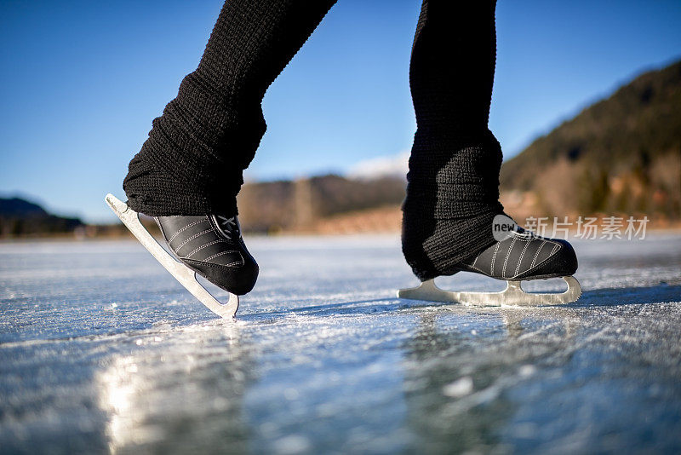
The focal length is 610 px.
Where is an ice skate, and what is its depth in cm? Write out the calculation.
Pixel: (512, 269)
Endpoints: (397, 295), (576, 259)
Apparent size = √((576 - 397)² + (295 - 259)²) = 183 px
Physical size ≈ 27.4 cm
Depth = focal length · physical size / apparent size = 610 · 27.4 / 183 = 91.3 cm
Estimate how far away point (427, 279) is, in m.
0.97
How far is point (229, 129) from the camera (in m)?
0.78
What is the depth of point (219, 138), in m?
0.78
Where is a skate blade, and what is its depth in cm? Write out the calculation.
Pixel: (495, 298)
Endpoints: (397, 295), (580, 295)
Apparent size = 580 - 397 = 183 px
Physical size ≈ 27.6 cm
Depth = focal length · physical size / apparent size = 610 · 27.6 / 183 = 92.0 cm
